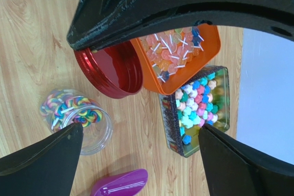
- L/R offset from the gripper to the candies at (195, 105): Right by 13.6 cm
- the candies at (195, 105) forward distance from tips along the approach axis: 25.1 cm
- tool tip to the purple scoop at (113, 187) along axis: 6.4 cm
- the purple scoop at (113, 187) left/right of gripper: Left
